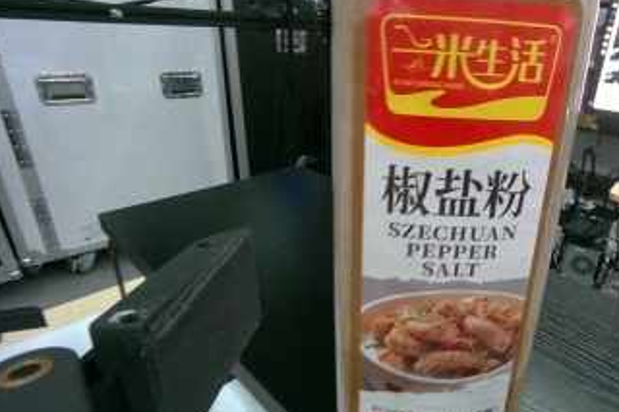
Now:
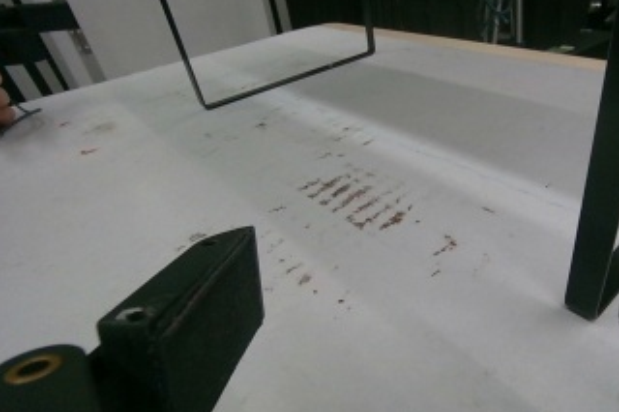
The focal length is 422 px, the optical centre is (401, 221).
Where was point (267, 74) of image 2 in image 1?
hidden
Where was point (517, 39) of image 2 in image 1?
hidden
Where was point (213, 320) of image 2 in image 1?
on the gripper
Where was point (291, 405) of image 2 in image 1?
out of view
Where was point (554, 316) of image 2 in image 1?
out of view
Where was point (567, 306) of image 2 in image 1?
out of view
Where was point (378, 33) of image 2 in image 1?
hidden
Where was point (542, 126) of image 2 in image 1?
out of view
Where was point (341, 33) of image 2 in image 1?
hidden
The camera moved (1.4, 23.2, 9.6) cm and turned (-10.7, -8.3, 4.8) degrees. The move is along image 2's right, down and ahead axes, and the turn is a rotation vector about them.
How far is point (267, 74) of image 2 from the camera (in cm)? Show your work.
In image 1: hidden, so can't triangulate
Depth ≈ 45.3 cm
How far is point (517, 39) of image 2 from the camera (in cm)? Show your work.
In image 1: hidden, so can't triangulate
Depth ≈ 230.4 cm
